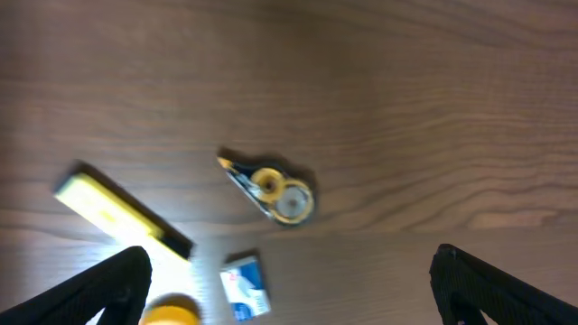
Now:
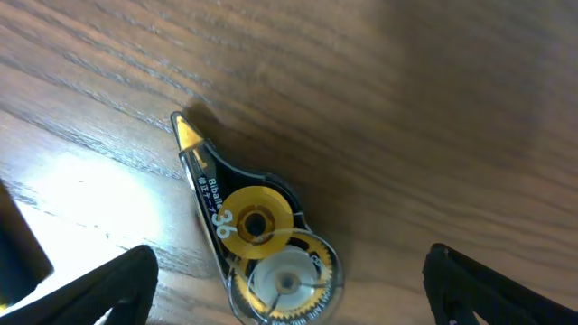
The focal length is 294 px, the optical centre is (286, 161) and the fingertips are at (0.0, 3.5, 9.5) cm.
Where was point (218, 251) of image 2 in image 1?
[258, 202]
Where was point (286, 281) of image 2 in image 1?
[292, 203]
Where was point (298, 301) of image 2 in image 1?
[301, 209]
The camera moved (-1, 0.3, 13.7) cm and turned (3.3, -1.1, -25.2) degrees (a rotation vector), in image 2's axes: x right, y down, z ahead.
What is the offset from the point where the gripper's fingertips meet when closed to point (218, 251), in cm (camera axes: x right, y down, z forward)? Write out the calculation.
In image 1: (258, 202)
Lens distortion: small
Corrected for the turn = (258, 202) rotated by (-3.3, 1.1, 25.2) degrees = (245, 204)
Shift in y = 204 − 251 = -47 px
Pixels from centre = 204 − 161 = 43 px
Depth = (focal length × move down − pixels from centre × move ahead) ÷ shift = (294 × 0.3 − 43 × 13.7) ÷ (-47) = (88.2 − 589.1) ÷ (-47) = -500.9 ÷ (-47) = 10.7 cm
Right of the camera = (x − centre x) × depth ÷ focal length = (218 − 286) × 10.7 ÷ 294 = -2.5 cm
Down from the camera = (y − centre y) × depth ÷ focal length = (251 − 161) × 10.7 ÷ 294 = 3.3 cm
Offset = (right, down, depth) − fingertips = (-2.5, 3.3, 10.7) − (0.0, 3.5, 9.5) = (-2.5, -0.2, 1.2) cm
If I closed now, would that point be between the fingertips? maybe
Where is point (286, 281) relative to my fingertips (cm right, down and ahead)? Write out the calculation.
In image 1: (292, 203)
Lens distortion: small
Corrected for the turn = (292, 203) rotated by (-3.3, 1.1, 25.2) degrees = (275, 220)
Shift in y = 220 − 281 = -61 px
Pixels from centre = 220 − 161 = 59 px
Depth = (focal length × move down − pixels from centre × move ahead) ÷ shift = (294 × 0.3 − 59 × 13.7) ÷ (-61) = (88.2 − 808.3) ÷ (-61) = -720.1 ÷ (-61) = 11.8 cm
Right of the camera = (x − centre x) × depth ÷ focal length = (286 − 286) × 11.8 ÷ 294 = 0.0 cm
Down from the camera = (y − centre y) × depth ÷ focal length = (281 − 161) × 11.8 ÷ 294 = 4.8 cm
Offset = (right, down, depth) − fingertips = (0.0, 4.8, 11.8) − (0.0, 3.5, 9.5) = (0.0, 1.3, 2.3) cm
If I closed now, would that point be between the fingertips? no
